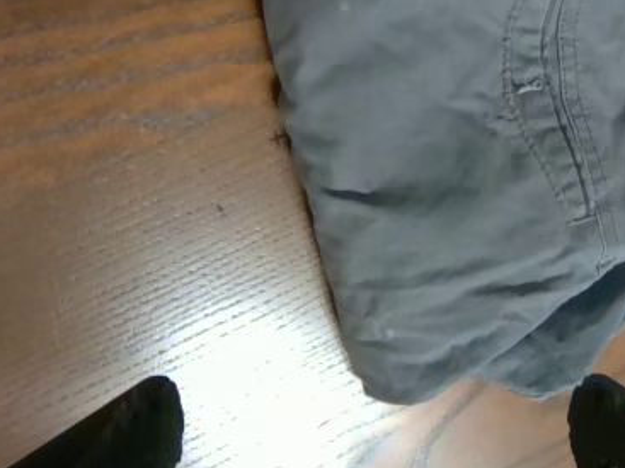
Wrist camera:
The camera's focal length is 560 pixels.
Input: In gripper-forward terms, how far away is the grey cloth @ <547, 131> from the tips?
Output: 190 millimeters
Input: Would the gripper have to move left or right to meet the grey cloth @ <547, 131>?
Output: Right
